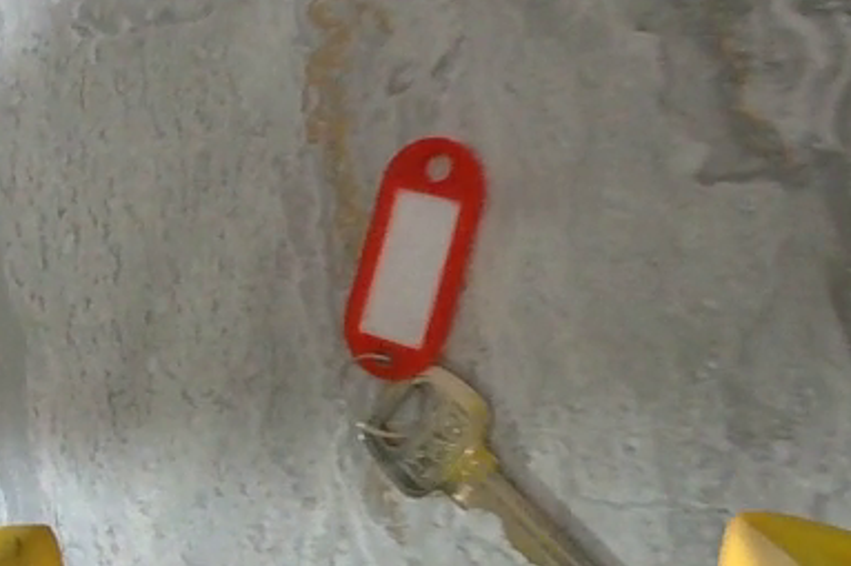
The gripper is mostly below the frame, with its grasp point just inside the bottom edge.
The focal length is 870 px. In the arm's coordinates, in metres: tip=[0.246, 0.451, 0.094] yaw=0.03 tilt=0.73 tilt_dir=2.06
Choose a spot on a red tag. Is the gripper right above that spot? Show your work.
Red tag: at (427, 211)
Going straight down, the gripper lands at: (535, 495)
Offset right in the picture ≈ -0.018 m
Offset up in the picture ≈ 0.055 m
Picture right, in the arm's axes = (cos(yaw), sin(yaw)) = (cos(0.03), sin(0.03)) = (1.000, 0.030)
Picture up, in the arm's axes = (-sin(yaw), cos(yaw)) = (-0.030, 1.000)
Move = offset right * picture right + offset up * picture up = -0.018 * (1.000, 0.030) + 0.055 * (-0.030, 1.000) = (-0.020, 0.054) m
New position = tip + move = (0.246, 0.451) + (-0.020, 0.054) = (0.226, 0.505) m
Distance to move = sqrt((-0.020)^2 + 0.054^2) = 0.058 m
Lined up (within 0.02 m)? 0.058 >= 0.02, so no
